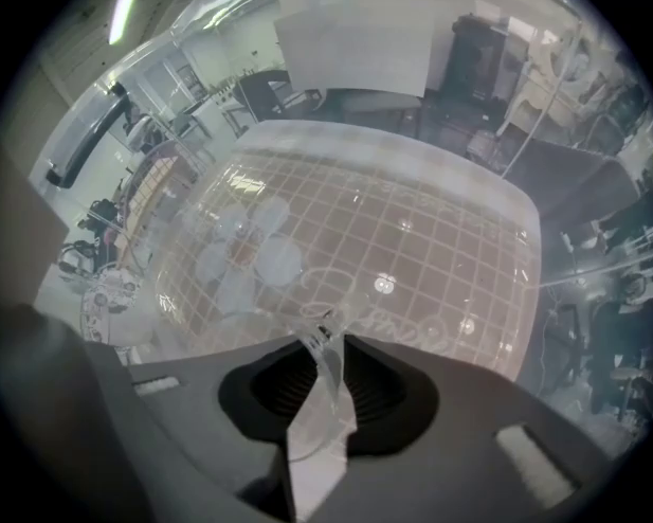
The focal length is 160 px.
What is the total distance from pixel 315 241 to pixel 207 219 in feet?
0.694

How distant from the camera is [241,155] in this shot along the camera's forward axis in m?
0.279

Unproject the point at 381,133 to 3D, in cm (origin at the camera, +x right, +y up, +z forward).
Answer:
(9.3, 21.8, 22.0)

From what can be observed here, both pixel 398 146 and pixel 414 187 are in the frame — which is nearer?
pixel 414 187

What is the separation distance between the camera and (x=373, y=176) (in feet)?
0.646

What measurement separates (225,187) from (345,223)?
24.1 centimetres

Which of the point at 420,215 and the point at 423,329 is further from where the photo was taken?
the point at 420,215

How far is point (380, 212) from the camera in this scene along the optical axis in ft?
0.591

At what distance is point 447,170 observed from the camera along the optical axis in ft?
0.586

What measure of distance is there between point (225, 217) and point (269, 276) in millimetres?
138

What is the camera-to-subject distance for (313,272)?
0.176 metres

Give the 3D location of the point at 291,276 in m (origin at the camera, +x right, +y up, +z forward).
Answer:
(-0.040, -0.018, 0.180)

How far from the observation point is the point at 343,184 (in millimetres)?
202

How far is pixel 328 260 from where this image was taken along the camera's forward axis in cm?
17.7

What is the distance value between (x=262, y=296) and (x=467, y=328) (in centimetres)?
22.9

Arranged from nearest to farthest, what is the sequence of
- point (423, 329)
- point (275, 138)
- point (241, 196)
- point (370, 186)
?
point (423, 329) → point (370, 186) → point (241, 196) → point (275, 138)

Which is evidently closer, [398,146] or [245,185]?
[398,146]

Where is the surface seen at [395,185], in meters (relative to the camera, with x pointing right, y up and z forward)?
(0.090, 0.099, 0.187)

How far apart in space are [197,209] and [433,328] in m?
0.420

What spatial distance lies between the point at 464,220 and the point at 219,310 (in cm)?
33.5

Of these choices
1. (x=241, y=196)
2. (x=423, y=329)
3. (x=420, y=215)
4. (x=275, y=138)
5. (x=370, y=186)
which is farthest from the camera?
(x=275, y=138)

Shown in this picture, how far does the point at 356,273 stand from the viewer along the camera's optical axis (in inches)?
6.56

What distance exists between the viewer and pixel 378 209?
182mm
